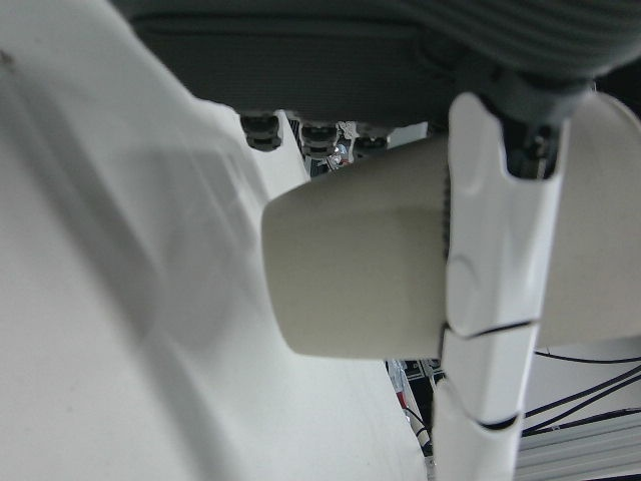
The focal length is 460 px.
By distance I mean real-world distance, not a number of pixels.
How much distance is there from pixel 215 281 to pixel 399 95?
0.139 metres

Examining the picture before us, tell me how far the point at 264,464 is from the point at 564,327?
0.490 ft

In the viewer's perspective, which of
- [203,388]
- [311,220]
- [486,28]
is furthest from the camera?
[203,388]

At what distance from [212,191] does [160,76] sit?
5.8 cm

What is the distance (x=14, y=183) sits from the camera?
4.53 inches

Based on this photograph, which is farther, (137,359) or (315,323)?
(137,359)

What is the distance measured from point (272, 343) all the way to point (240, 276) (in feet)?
0.142

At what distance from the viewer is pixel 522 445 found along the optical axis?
58.8cm

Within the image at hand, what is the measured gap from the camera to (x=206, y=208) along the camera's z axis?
0.218 metres

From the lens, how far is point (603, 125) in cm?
9.6

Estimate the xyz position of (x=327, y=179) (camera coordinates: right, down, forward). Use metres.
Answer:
(0.001, -0.015, 0.115)

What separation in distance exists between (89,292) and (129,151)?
62 mm

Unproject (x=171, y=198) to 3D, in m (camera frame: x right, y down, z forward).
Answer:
(-0.061, -0.016, 0.189)

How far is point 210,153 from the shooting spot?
24.2cm

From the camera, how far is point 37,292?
0.369 feet

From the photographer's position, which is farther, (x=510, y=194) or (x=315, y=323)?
(x=315, y=323)

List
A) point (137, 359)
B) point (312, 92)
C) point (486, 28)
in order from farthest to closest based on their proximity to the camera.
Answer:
point (137, 359)
point (312, 92)
point (486, 28)

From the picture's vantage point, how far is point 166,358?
15.5 centimetres

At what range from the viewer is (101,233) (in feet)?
0.461

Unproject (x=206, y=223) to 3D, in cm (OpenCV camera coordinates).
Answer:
(-5.3, -0.7, 21.3)

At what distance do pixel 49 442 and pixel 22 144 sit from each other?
7.5 cm

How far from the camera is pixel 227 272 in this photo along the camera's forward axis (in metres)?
0.221

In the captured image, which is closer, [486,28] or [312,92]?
[486,28]
